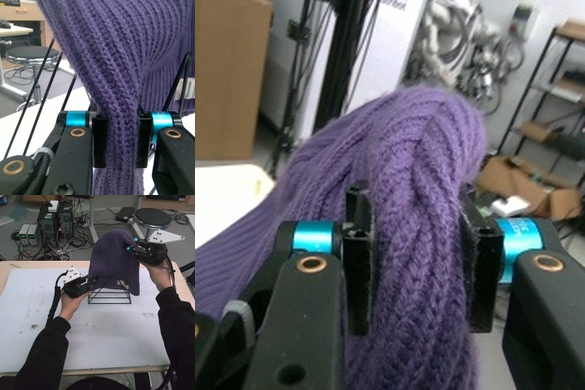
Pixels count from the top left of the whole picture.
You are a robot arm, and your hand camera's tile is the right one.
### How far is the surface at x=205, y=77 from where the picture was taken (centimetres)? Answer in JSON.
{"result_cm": 171.8}

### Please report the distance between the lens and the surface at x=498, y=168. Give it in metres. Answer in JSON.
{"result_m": 2.557}

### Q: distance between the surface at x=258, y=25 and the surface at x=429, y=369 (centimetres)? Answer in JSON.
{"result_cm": 199.2}

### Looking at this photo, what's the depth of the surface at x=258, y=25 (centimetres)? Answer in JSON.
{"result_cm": 173.1}

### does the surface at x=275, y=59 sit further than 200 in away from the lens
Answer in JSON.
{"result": false}

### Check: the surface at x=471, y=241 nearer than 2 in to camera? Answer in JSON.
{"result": false}

